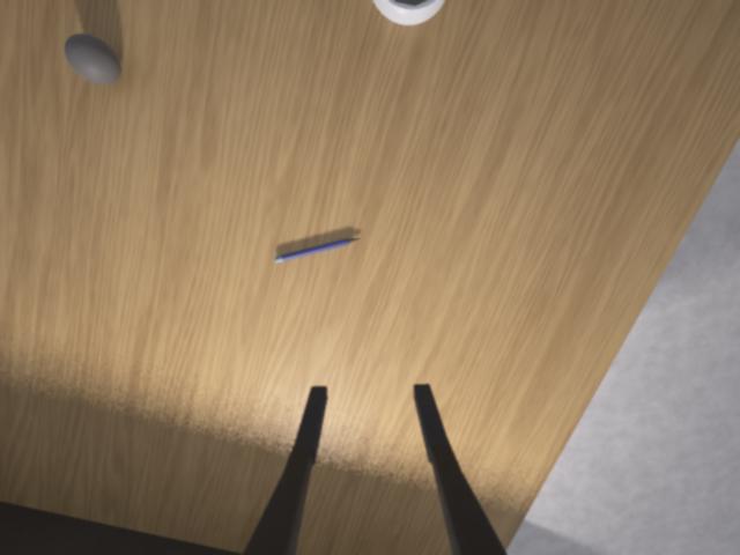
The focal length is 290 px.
Prompt: Along the viewing direction, how far away is the pen at [315, 250] in mm? Leave out the unit.
Response: 365

Prompt: Along the viewing direction, how far away is the ball at [93, 59] in mm? Leave out the unit.
Response: 288

Prompt: Along the viewing direction, how far away is pixel [615, 343] in mm? Leave out the unit.
Response: 412

